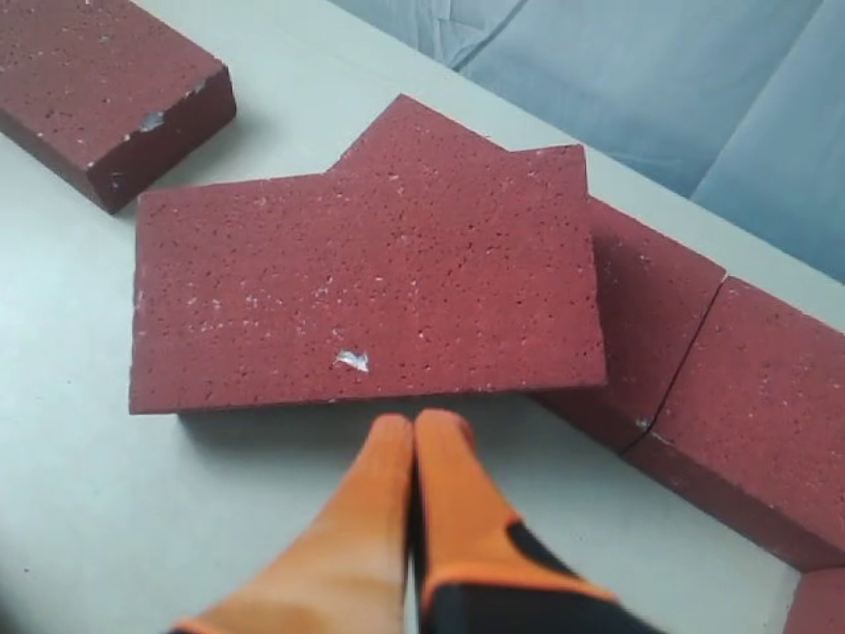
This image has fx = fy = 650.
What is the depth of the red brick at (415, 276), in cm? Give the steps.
True size ≈ 23.9 cm
Edges: (136, 294), (592, 266)
Size in the image = √((592 − 136)² + (294 − 266)²) = 457 px
Depth = focal length × true size ÷ size in the image = 650 × 23.9 ÷ 457 = 34.0 cm
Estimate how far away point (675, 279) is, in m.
0.380
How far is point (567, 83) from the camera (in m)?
0.488
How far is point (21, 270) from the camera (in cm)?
41.7
